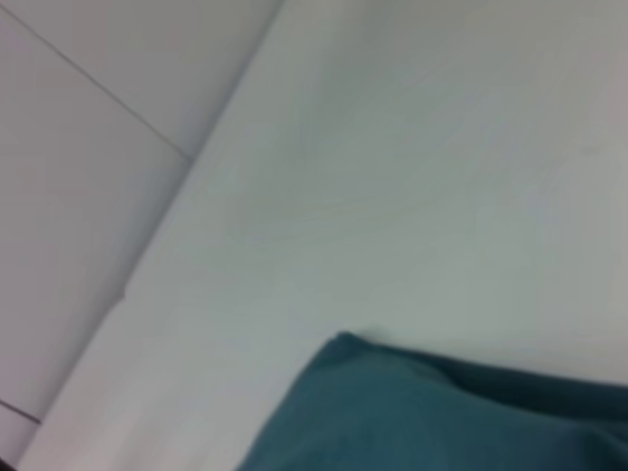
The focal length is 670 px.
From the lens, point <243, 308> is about 55 centimetres away.
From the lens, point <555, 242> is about 34 centimetres away.
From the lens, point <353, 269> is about 46 centimetres away.
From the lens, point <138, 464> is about 51 centimetres away.
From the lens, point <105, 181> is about 85 centimetres away.
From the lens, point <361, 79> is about 66 centimetres away.
